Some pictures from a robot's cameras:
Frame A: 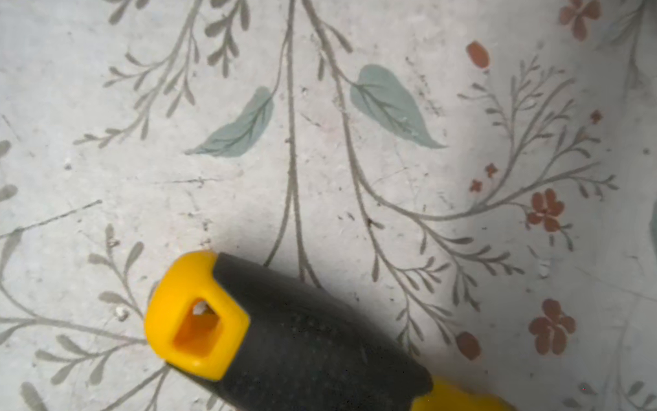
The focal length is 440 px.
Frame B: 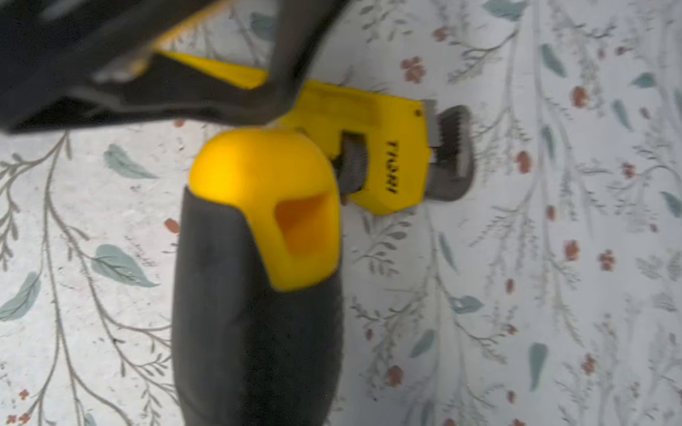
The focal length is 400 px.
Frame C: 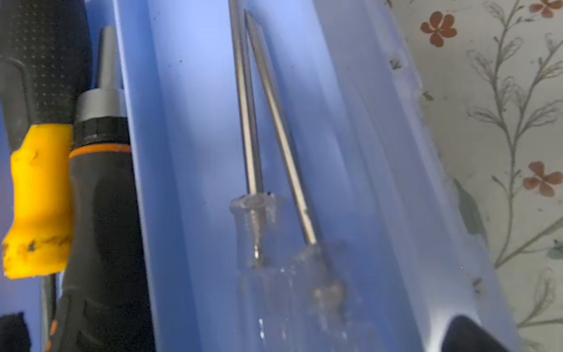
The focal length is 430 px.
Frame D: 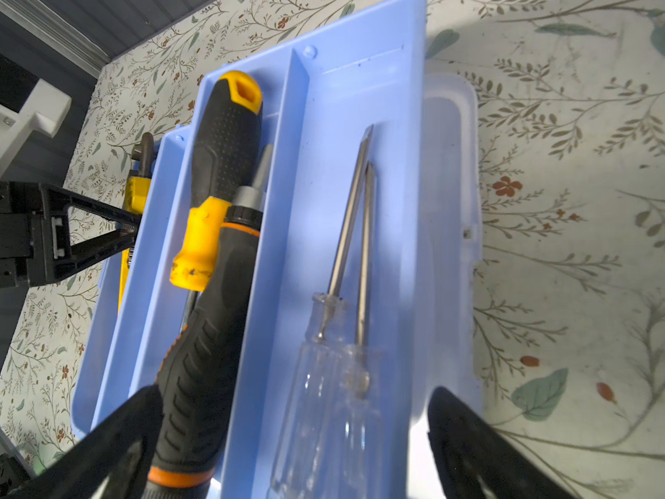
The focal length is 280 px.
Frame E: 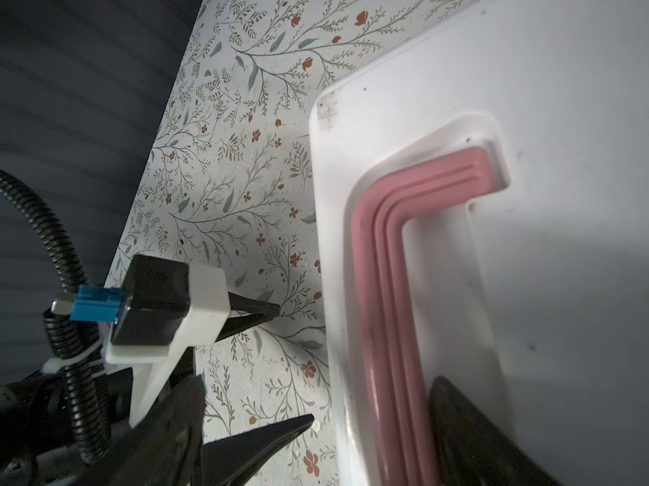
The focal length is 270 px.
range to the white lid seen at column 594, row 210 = 81 millimeters
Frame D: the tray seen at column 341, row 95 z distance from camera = 169 millimeters
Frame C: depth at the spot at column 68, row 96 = 130 millimeters
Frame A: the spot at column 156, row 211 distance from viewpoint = 120 millimeters
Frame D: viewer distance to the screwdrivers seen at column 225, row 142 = 148 millimeters
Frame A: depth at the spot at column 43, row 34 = 114 millimeters
